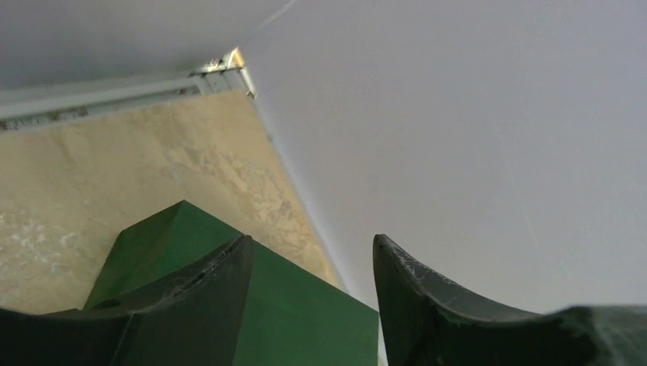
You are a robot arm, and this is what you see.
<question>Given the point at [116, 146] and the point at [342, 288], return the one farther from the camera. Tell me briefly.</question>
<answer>The point at [342, 288] sits farther back.</answer>
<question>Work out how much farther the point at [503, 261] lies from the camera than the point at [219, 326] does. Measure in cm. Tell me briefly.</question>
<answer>The point at [503, 261] sits 24.9 cm further back.</answer>
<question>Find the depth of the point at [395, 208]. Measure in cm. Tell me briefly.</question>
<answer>The depth is 38.9 cm.</answer>
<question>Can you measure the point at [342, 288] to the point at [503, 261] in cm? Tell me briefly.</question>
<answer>It comes to 20.9 cm.</answer>
